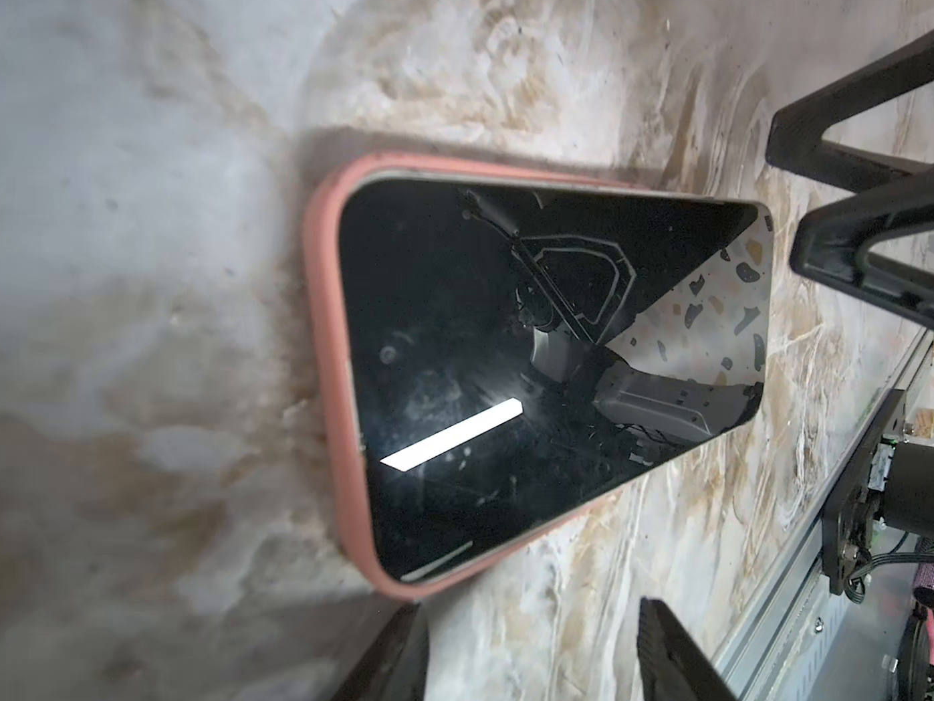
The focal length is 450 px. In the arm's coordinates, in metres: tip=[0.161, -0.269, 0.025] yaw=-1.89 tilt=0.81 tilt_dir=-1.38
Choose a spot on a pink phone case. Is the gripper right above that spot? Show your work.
Pink phone case: at (321, 342)
Going straight down, the gripper lands at: (475, 597)
Gap right in the picture ~ -0.035 m
Gap up in the picture ~ 0.057 m
Picture right, in the arm's axes = (cos(yaw), sin(yaw)) = (cos(-1.89), sin(-1.89)) = (-0.314, -0.949)
Picture up, in the arm's axes = (-sin(yaw), cos(yaw)) = (0.949, -0.314)
Move = gap right * picture right + gap up * picture up = -0.035 * (-0.314, -0.949) + 0.057 * (0.949, -0.314) = (0.065, 0.015) m
Target = tip + move = (0.161, -0.269) + (0.065, 0.015) = (0.226, -0.254) m
Length of the move = sqrt(0.065**2 + 0.015**2) = 0.067 m
Lined up (within 0.02 m)? 0.067 >= 0.02, so no
